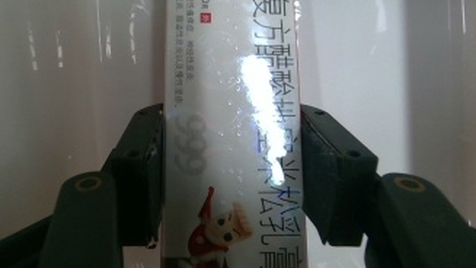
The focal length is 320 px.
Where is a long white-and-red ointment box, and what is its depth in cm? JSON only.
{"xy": [232, 104], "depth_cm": 8.9}
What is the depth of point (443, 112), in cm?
13.6
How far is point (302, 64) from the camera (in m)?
0.134
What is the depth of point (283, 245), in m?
0.083
